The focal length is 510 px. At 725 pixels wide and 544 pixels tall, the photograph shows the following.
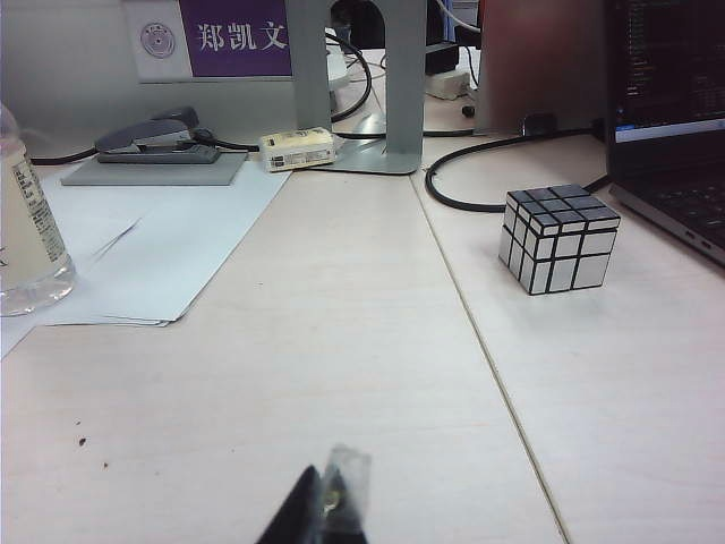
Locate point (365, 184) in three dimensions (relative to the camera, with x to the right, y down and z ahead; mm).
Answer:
(-4, -91, 541)

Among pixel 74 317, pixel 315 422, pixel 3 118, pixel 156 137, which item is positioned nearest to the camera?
pixel 315 422

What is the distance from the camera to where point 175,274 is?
40.1cm

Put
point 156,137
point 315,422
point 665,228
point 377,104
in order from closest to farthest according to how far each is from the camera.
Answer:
point 315,422 < point 665,228 < point 156,137 < point 377,104

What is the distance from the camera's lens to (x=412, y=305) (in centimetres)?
36.3

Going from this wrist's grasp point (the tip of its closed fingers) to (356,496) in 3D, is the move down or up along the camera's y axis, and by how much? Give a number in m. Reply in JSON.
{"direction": "down", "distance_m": 0.068}

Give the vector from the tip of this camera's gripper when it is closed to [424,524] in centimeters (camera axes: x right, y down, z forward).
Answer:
(3.3, 7.5, 13.2)

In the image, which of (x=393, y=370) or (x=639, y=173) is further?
(x=639, y=173)

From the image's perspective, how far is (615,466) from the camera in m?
0.250

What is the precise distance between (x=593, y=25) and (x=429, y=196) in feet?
0.990

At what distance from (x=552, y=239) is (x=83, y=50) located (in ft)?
1.765

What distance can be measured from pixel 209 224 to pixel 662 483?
0.390m

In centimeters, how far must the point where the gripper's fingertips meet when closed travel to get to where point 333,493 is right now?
15.7

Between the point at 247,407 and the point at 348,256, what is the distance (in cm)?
16.7

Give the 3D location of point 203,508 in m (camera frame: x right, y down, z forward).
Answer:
(-0.076, 0.109, 0.236)

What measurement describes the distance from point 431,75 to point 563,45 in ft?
0.784

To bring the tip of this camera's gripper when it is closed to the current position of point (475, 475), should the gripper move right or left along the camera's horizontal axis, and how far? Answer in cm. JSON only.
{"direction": "right", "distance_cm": 6.0}

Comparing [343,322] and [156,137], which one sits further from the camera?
[156,137]

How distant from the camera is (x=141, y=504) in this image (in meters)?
0.239

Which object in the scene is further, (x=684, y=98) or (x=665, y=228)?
(x=684, y=98)

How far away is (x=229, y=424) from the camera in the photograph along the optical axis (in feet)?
0.907

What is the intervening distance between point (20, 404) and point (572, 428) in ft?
0.997

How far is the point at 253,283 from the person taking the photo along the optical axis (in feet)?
1.275

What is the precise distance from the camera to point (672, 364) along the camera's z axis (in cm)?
30.8

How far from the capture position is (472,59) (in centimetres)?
91.3

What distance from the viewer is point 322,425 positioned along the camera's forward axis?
0.274 meters

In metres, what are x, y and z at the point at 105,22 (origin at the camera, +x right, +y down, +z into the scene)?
(-0.281, -0.265, 0.553)
